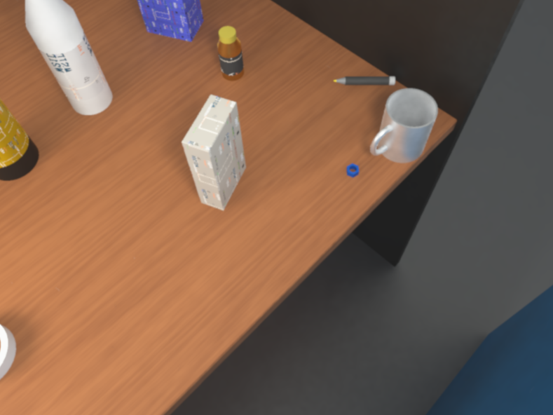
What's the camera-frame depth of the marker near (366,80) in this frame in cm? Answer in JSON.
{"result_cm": 93.2}
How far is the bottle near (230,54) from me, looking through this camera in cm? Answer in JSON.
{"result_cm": 90.0}
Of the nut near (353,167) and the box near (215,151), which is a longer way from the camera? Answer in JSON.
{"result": "nut"}
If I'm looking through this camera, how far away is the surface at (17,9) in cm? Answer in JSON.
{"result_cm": 107.4}
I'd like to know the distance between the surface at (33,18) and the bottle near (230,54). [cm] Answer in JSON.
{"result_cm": 31.7}
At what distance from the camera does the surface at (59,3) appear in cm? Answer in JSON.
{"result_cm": 75.9}
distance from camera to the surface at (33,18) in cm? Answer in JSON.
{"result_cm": 75.2}
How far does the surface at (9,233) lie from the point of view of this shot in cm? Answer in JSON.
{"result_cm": 81.7}
